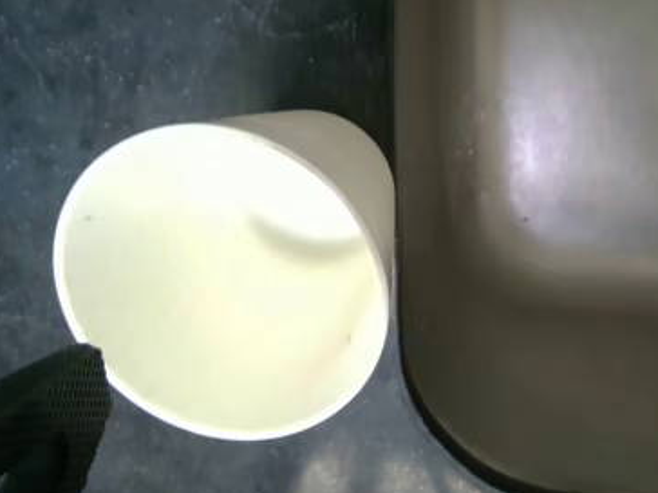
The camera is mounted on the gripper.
- remaining stroke from fingertips to the cream cup near (232, 282): 7 cm
- the cream cup near (232, 282) left-right offset relative to the gripper: 5 cm left
